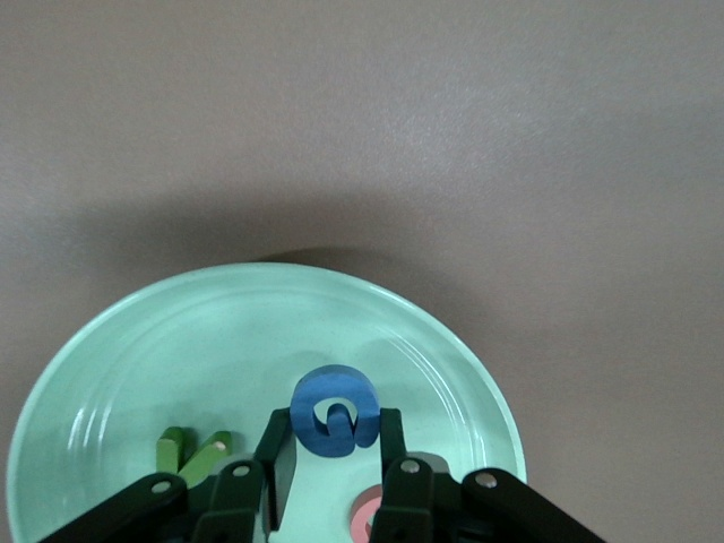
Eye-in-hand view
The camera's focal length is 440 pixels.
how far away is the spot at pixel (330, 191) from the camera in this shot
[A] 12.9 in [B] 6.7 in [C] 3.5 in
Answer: B
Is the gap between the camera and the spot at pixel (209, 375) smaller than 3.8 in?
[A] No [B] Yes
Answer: A
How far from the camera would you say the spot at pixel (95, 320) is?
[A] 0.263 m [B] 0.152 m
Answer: B
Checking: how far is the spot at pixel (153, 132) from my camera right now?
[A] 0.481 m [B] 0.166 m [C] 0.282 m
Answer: B
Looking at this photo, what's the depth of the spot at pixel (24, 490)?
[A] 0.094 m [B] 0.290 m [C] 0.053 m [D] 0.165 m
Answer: D
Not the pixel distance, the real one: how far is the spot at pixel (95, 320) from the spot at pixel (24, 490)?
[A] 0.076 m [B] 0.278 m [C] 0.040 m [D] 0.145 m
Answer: A
